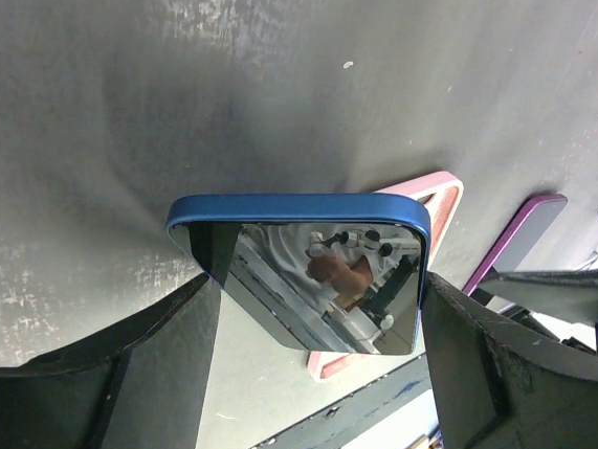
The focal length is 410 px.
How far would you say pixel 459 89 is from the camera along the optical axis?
0.179 m

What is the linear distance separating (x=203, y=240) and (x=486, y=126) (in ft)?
0.548

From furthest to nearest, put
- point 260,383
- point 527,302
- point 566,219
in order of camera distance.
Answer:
point 566,219
point 260,383
point 527,302

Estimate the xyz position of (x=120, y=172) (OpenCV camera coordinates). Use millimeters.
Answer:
(-49, -14, 114)

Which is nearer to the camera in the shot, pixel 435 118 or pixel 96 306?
pixel 96 306

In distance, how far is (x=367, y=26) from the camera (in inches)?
5.14

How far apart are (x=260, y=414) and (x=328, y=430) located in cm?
13.3

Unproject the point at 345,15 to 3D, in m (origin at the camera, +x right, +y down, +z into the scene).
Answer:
(0.014, -0.063, 0.124)

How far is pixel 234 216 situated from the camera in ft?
0.350

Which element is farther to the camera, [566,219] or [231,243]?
[566,219]

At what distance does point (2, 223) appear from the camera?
0.344 feet

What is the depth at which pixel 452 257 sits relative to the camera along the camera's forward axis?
306mm

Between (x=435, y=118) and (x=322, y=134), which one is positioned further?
(x=435, y=118)

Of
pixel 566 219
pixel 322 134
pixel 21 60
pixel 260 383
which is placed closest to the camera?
pixel 21 60

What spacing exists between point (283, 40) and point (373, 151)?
0.226ft

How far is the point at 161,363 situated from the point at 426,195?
0.153 meters

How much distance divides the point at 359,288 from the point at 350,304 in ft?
0.050

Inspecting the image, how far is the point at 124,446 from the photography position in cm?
7.8

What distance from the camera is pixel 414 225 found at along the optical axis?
96 mm

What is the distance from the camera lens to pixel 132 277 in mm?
140

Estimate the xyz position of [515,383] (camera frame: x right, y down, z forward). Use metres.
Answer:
(0.040, 0.029, 0.072)

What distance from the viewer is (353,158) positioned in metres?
0.168

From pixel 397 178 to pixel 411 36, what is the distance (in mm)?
68
